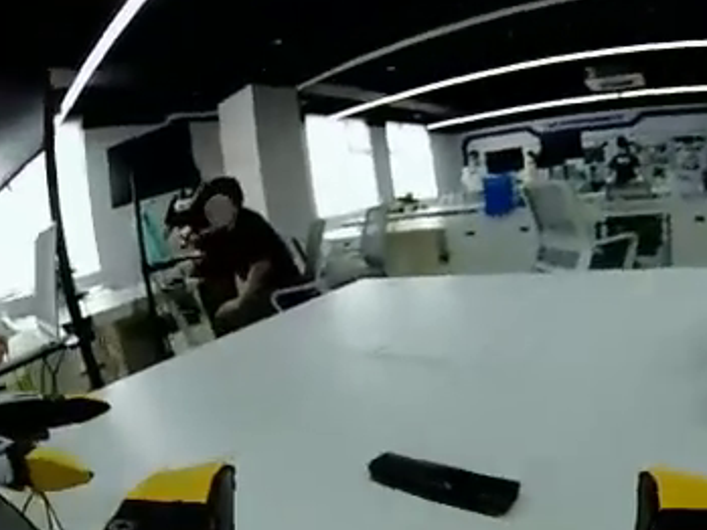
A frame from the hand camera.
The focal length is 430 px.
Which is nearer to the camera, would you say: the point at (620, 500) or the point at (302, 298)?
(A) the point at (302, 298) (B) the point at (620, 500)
B
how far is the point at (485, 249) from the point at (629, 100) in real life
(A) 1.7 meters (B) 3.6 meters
B
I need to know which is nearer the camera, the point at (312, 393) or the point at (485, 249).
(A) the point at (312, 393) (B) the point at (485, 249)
A
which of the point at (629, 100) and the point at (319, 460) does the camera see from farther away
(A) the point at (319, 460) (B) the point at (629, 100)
B
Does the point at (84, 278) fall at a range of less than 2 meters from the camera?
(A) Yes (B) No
B
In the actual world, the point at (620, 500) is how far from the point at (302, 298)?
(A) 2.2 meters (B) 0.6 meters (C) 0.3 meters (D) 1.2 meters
A
